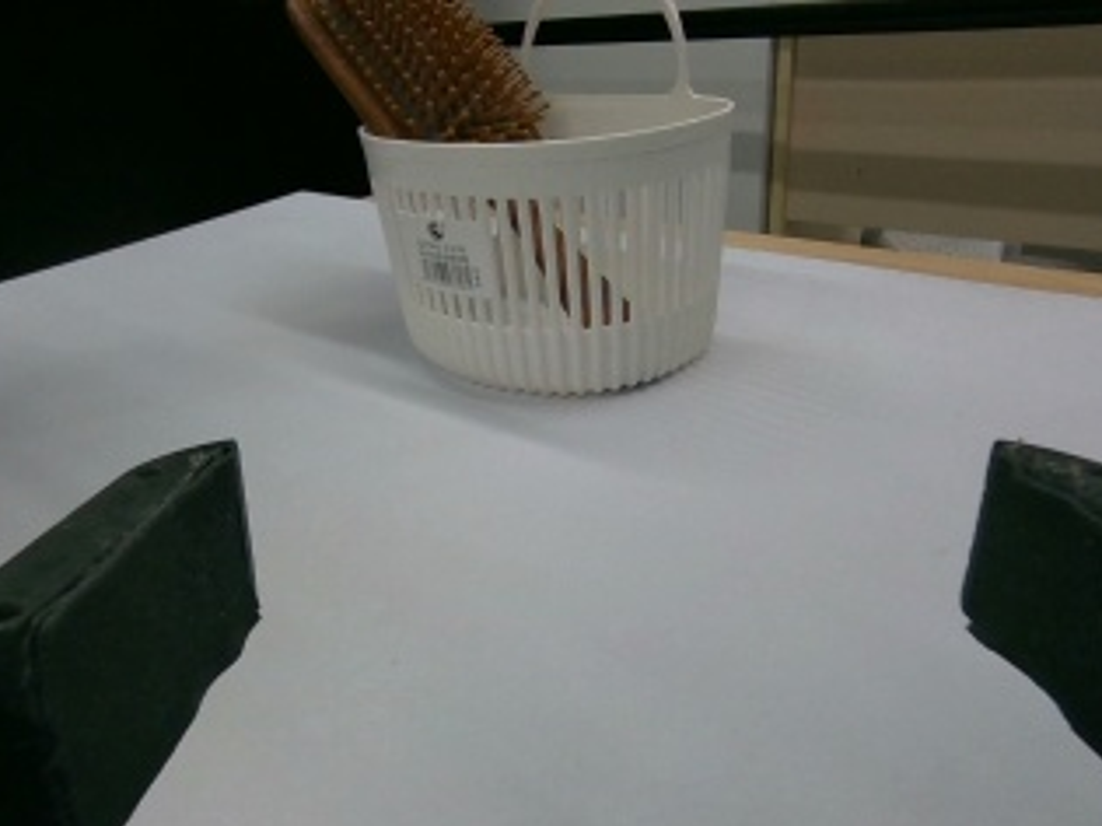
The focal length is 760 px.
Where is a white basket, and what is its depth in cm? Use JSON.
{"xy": [551, 239], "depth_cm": 27.6}
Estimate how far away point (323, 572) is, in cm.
23.1
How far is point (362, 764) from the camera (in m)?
0.171
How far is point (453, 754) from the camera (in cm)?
17.2
